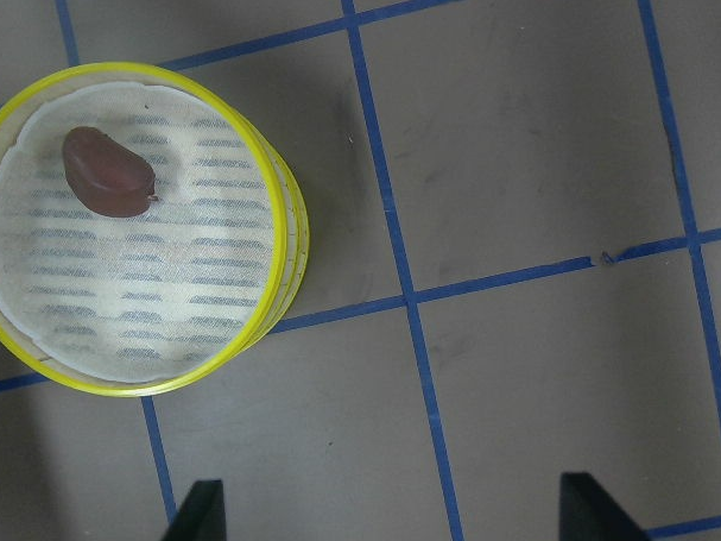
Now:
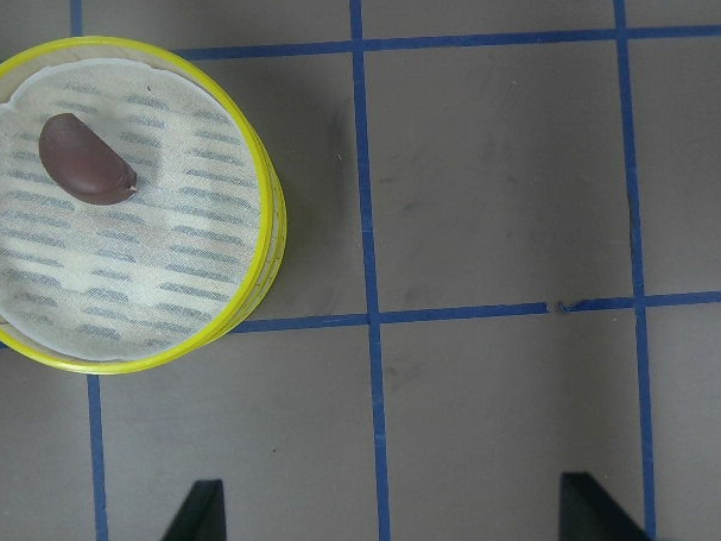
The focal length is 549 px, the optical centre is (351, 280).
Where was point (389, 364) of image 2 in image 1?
[432, 343]
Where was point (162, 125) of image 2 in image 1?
[165, 141]
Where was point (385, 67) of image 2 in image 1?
[383, 38]
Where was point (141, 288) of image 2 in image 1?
[172, 305]
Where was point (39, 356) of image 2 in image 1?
[85, 386]
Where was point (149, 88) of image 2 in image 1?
[146, 106]
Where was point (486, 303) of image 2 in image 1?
[525, 266]
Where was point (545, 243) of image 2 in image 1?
[580, 193]
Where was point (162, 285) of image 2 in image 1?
[191, 300]
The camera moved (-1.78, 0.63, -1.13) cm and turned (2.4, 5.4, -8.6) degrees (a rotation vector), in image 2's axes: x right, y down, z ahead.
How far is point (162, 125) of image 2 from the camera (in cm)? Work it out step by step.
Same point in image 1: (165, 141)
Lens distortion: small
Without the rotation = (165, 141) rotated by (-2.4, -5.4, 8.6) degrees = (130, 130)
Shift in x = 130 - 162 = -32 px
Pixels from centre = 130 - 351 = -221 px
Depth = (focal length * move right - pixels from centre * move ahead) / shift = (549 * (-1.78) - (-221) * (-1.13)) / (-32) = (-977.22 - 249.73) / (-32) = -1226.95 / (-32) = 38.3 cm
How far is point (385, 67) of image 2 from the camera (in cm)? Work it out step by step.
Same point in image 1: (383, 38)
Lens distortion: small
Without the rotation = (383, 38) rotated by (-2.4, -5.4, 8.6) degrees = (365, 69)
Shift in x = 365 - 385 = -20 px
Pixels from centre = 365 - 351 = 14 px
Depth = (focal length * move right - pixels from centre * move ahead) / shift = (549 * (-1.78) - 14 * (-1.13)) / (-20) = (-977.22 - (-15.82)) / (-20) = -961.4 / (-20) = 48.1 cm
